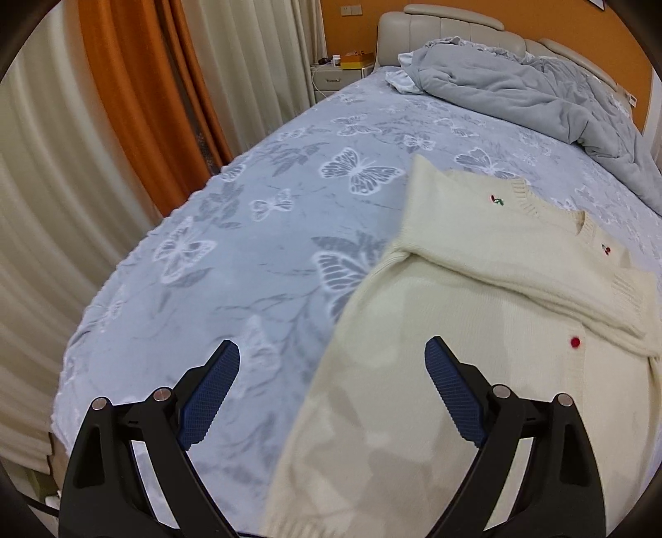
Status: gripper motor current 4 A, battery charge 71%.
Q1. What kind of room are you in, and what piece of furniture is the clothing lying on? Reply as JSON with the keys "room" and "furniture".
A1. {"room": "bedroom", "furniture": "bed"}

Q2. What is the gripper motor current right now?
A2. The gripper motor current is 4 A.

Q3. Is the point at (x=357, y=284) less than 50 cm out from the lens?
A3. Yes

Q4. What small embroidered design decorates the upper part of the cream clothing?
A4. It has small red cherry-like motifs with green details.

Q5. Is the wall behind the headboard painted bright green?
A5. No, the wall behind the headboard is orange.

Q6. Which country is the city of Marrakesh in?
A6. Morocco

